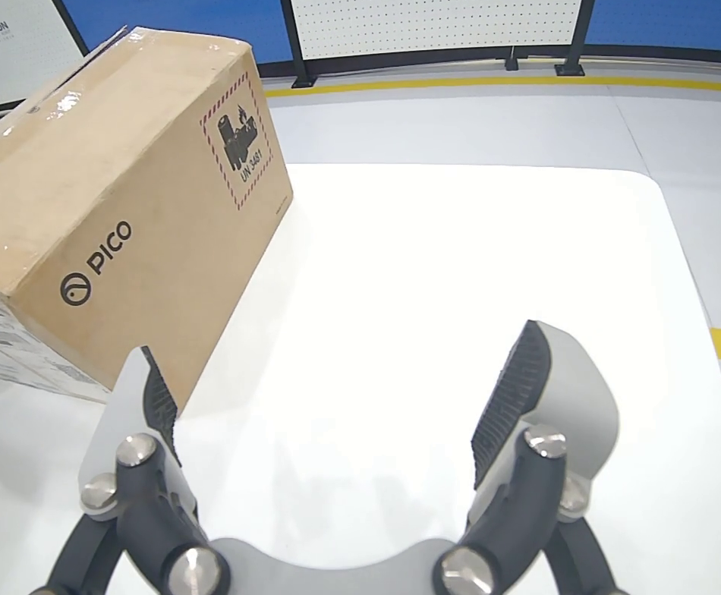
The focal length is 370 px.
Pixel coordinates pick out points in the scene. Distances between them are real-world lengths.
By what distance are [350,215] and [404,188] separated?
2.90 inches

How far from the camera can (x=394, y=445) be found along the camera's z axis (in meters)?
0.262

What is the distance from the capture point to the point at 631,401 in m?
0.261

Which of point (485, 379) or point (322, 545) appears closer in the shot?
point (322, 545)

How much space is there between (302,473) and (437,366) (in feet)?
0.426

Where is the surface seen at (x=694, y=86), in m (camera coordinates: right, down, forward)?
(1.648, -1.047, 1.763)

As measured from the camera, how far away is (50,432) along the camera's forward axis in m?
0.299

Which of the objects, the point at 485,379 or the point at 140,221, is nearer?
the point at 140,221

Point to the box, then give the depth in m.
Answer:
[102,214], 0.208 m

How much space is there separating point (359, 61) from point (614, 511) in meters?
2.495

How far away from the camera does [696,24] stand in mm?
1725

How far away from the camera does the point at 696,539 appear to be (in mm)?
206

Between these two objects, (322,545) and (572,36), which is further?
(572,36)

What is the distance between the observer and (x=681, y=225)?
1.204 metres

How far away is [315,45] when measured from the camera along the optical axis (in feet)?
7.070

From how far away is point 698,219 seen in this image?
1213mm

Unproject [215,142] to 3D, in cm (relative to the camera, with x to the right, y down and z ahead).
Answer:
(-11.8, -12.1, 29.3)

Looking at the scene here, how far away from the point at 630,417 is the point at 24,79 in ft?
12.596
